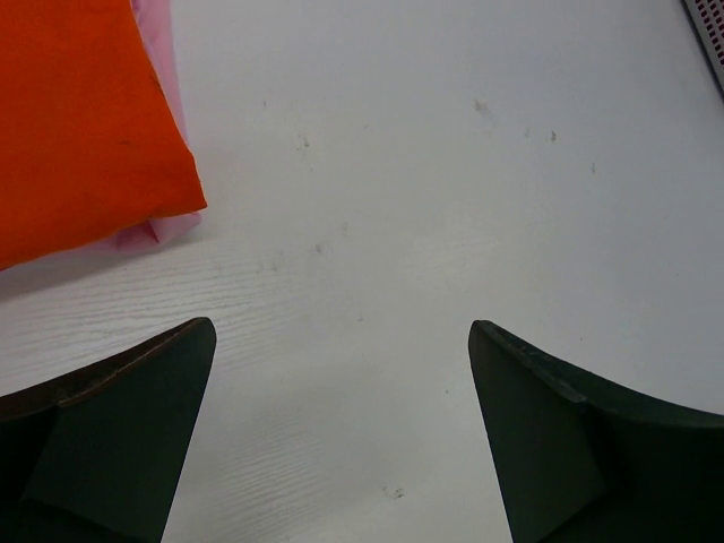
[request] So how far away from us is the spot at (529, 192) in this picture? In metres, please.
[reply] 0.434 metres from the camera.
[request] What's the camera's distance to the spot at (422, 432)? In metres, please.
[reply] Roughly 0.340 metres.
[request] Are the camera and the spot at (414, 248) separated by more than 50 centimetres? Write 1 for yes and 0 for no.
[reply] 0
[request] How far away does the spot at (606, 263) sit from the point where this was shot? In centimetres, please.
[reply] Looks like 45.8 centimetres.
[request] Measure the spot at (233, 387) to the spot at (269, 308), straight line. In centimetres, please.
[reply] Looks like 5.9 centimetres.
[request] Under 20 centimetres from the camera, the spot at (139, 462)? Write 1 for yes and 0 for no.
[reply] 1
